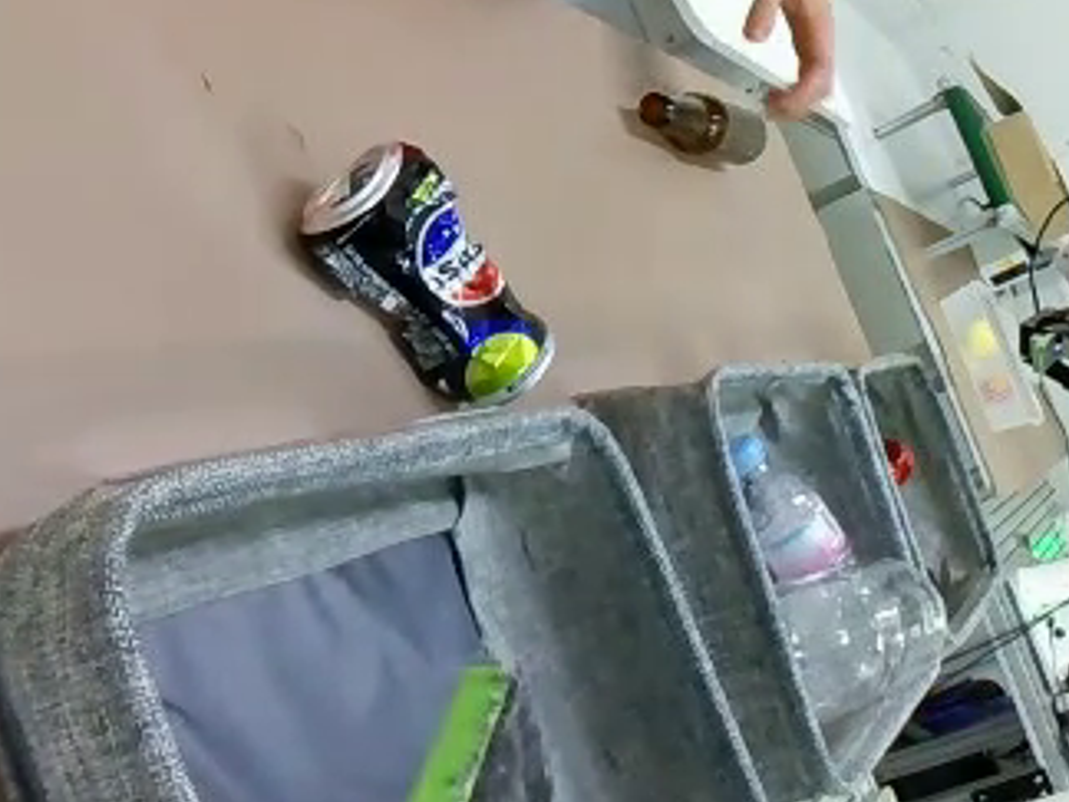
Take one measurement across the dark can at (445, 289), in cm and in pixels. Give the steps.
Real span ≈ 13.2 cm
Endpoints: (338, 178), (535, 382)
Apparent span = √((535 - 338)² + (382 - 178)²) = 284 px
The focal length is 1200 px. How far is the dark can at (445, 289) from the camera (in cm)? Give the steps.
Depth = focal length · real span / apparent span = 1200 · 13.2 / 284 = 55.8 cm
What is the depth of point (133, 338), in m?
0.408
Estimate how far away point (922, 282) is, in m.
2.394
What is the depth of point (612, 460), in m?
0.514
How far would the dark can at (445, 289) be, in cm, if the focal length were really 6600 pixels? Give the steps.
Depth = focal length · real span / apparent span = 6600 · 13.2 / 284 = 306.8 cm
